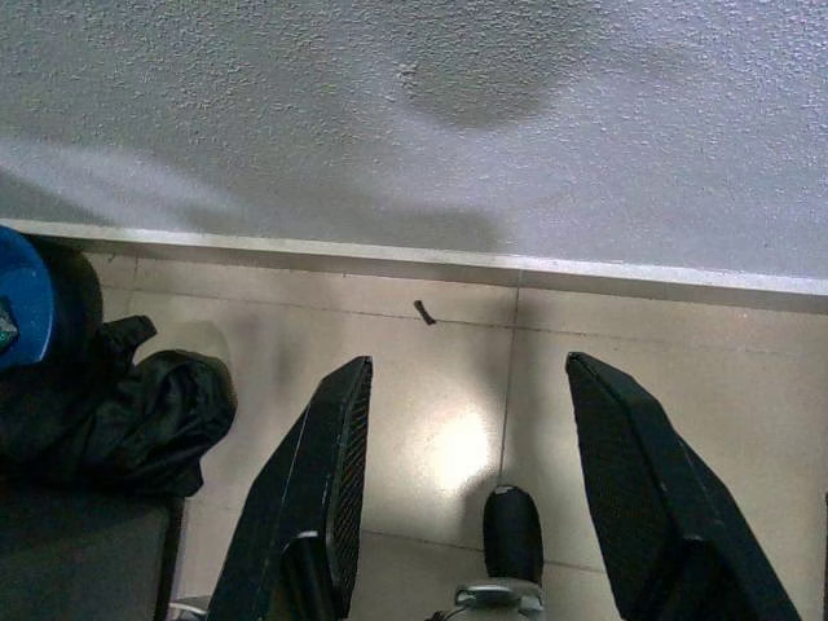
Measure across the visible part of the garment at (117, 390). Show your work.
True span ≈ 23.4 cm
Edge pixels: (114, 490), (120, 321)
Apparent span = √((120 − 114)² + (490 − 321)²) = 169 px
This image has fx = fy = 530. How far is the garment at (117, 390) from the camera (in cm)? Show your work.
Distance from the camera = focal length × true span ÷ apparent span = 530 × 23.4 ÷ 169 = 73.4 cm
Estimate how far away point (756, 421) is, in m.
0.65
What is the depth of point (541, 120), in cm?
31.7
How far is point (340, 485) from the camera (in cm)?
7.6
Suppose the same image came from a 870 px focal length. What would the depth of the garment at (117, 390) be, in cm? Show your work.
Distance from the camera = focal length × true span ÷ apparent span = 870 × 23.4 ÷ 169 = 120.5 cm
